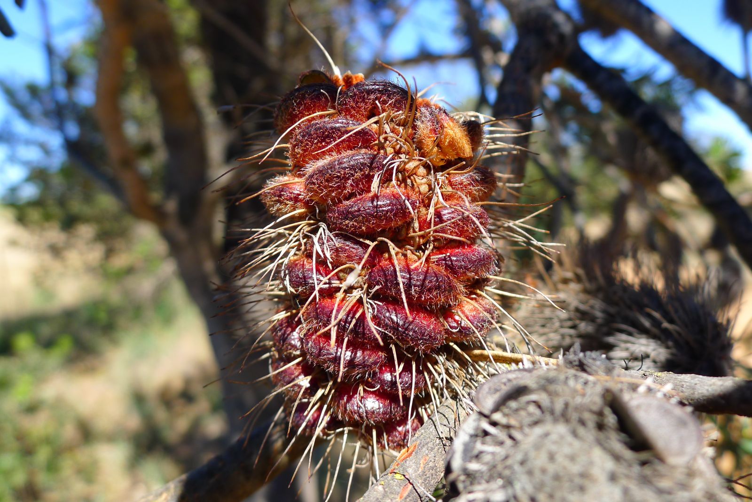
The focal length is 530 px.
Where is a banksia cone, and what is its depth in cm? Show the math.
Pixel: (376, 258)
Opposite edges: (373, 450), (379, 80)
Size in pixels = sqrt((379 - 373)^2 + (450 - 80)^2) = 370 px
Actual size: about 10.0 cm
Depth = focal length * actual size / size in pixels = 530 * 10.0 / 370 = 14.3 cm
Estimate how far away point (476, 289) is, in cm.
15.1
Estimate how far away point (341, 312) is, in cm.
13.3
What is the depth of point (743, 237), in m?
0.197
